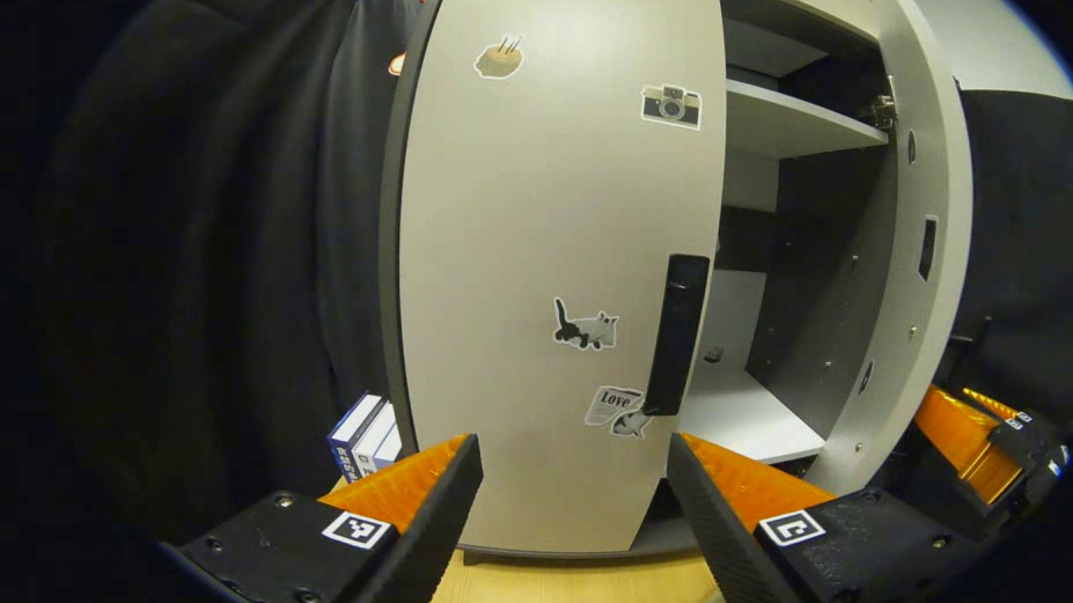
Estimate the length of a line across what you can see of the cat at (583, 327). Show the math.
Real span ≈ 4.6 cm
Edge pixels: (558, 320), (615, 336)
Span in the image = √((615 − 558)² + (336 − 320)²) = 59 px
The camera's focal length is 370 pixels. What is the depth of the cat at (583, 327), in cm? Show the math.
Depth = focal length × real span / span in the image = 370 × 4.6 / 59 = 28.8 cm
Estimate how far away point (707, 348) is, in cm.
59.4
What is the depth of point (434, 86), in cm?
23.0
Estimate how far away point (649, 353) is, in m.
0.28
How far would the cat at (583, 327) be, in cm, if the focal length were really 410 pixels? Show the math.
Depth = focal length × real span / span in the image = 410 × 4.6 / 59 = 32.0 cm
